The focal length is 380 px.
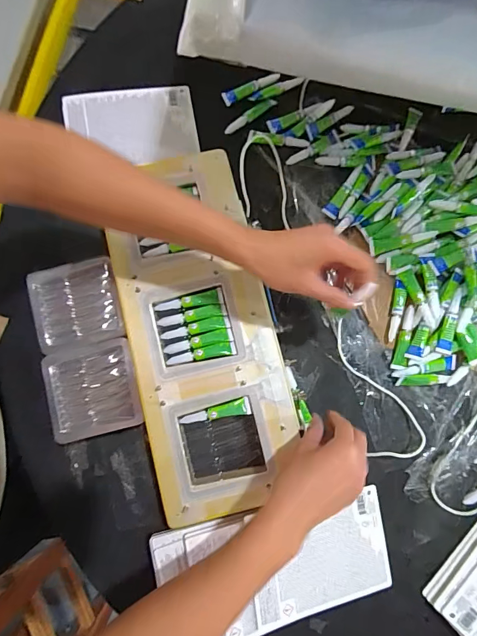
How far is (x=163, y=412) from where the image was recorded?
1.424 ft

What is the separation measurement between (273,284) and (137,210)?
0.466ft

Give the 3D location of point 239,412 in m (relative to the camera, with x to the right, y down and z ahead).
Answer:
(0.002, 0.109, 0.436)

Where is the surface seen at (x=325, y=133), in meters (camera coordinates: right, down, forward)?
(0.117, -0.249, 0.523)

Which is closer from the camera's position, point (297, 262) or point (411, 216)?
point (297, 262)

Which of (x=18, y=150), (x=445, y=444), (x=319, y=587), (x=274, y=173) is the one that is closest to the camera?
(x=18, y=150)

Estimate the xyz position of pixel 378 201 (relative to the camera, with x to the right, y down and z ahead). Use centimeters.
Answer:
(18.0, -14.9, 49.3)

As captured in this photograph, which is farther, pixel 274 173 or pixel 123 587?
pixel 274 173

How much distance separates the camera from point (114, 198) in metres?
0.339

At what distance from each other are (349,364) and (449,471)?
17.6 cm

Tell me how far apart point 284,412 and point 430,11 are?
1.378 feet

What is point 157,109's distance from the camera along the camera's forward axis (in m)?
0.519

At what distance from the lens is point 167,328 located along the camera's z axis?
0.453 meters

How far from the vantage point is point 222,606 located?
29.8 centimetres

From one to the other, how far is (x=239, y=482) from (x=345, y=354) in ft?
0.663

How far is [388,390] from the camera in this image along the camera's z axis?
0.477 metres

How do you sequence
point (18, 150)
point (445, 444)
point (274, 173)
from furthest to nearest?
point (274, 173) > point (445, 444) > point (18, 150)

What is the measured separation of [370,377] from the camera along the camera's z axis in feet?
1.570

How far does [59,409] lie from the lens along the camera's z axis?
444 millimetres

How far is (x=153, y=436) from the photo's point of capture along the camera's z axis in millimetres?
435

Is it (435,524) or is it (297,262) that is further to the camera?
(435,524)

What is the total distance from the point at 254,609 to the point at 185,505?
0.422ft

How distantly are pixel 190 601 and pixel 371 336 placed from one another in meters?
0.346
